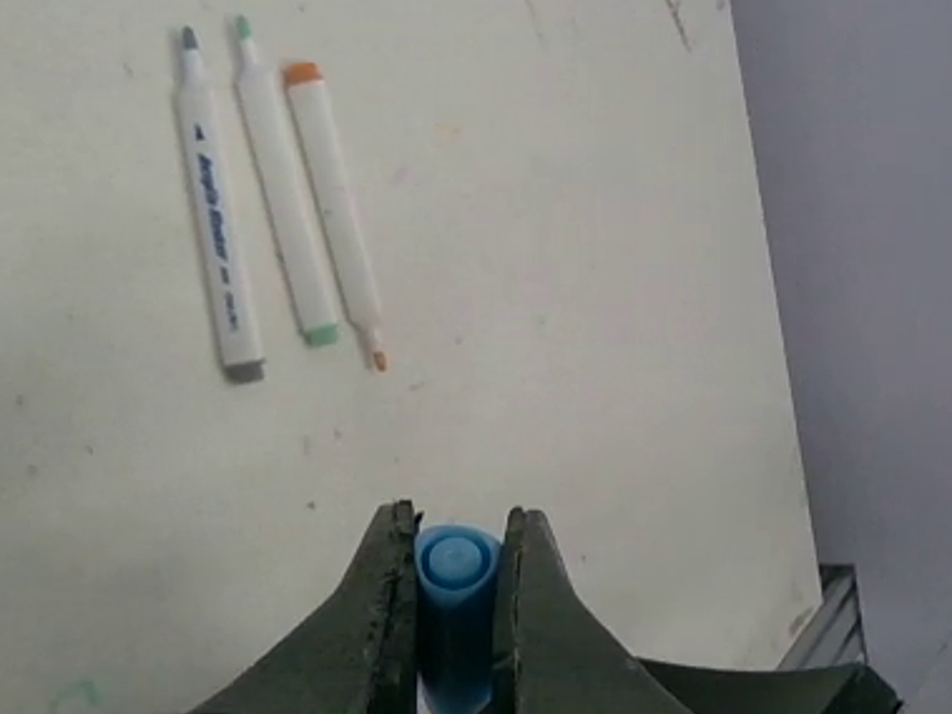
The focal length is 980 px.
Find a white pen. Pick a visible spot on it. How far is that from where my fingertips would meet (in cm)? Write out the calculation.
Where the fingertips would meet: pixel (476, 514), depth ≈ 14.8 cm
White pen: pixel (239, 338), depth ≈ 30.8 cm
Ahead = object depth - fingertip depth = 30.8 - 14.8 = 16.0 cm
Right of the fingertips ≈ -8.3 cm
Down from the fingertips ≈ -2.9 cm
Distance = √(ahead² + right² + down²) = √(16.0² + (-8.3)² + (-2.9)²) = 18.3 cm
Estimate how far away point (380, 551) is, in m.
0.119
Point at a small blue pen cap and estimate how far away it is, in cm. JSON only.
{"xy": [455, 556], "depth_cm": 12.4}
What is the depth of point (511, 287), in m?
0.444
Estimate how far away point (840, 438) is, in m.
0.762
